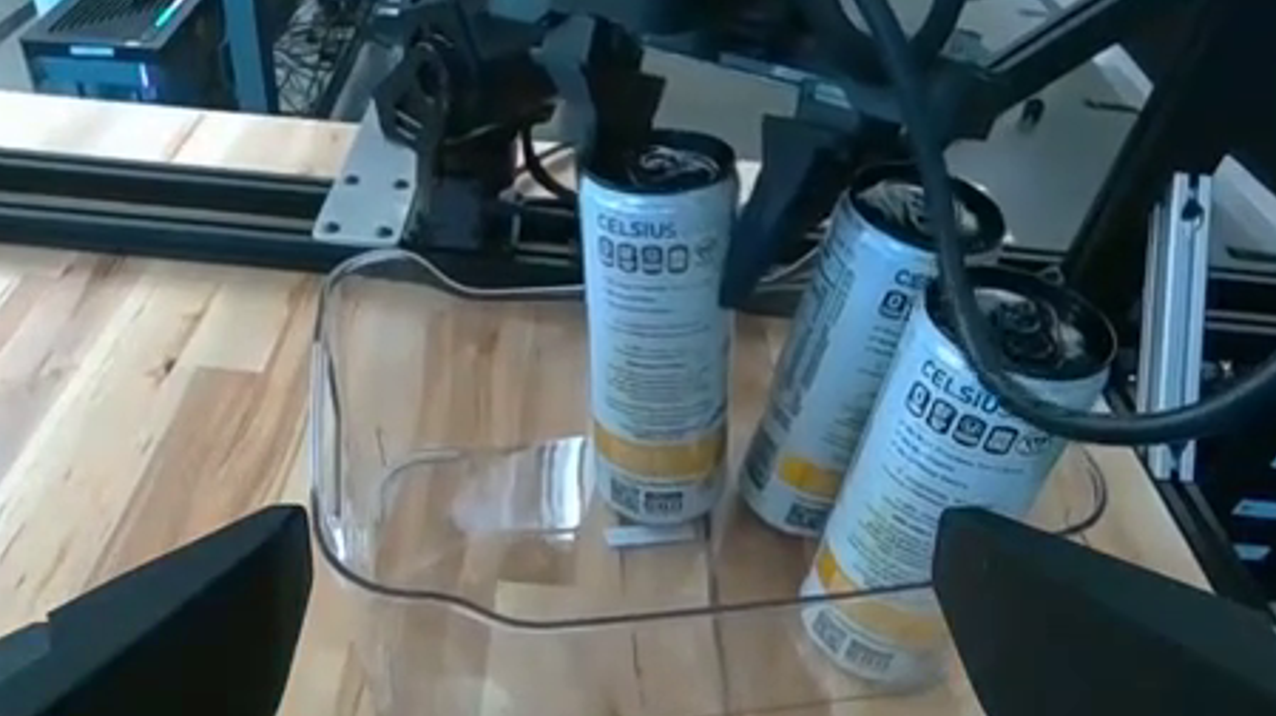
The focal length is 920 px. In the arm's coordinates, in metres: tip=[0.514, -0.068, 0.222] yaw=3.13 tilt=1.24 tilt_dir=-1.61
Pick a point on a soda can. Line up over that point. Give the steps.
Soda can: at (663, 188)
Spot straight below the gripper: below the image
Offset right in the image ≈ 0.029 m
Offset up in the image ≈ 0.199 m
Image right, in the arm's axes = (cos(yaw), sin(yaw)) = (cos(3.13), sin(3.13)) = (-1.000, 0.012)
Image up, in the arm's axes = (-sin(yaw), cos(yaw)) = (-0.012, -1.000)
Move = offset right × image right + offset up × image up = 0.029 × (-1.000, 0.012) + 0.199 × (-0.012, -1.000) = (-0.031, -0.199) m
Target = tip + move = (0.514, -0.068) + (-0.031, -0.199) = (0.483, -0.267) m
Distance to move = √((-0.031)² + (-0.199)²) = 0.201 m
Lined up before moving (within 0.02 m)? 0.201 ≥ 0.02, so no
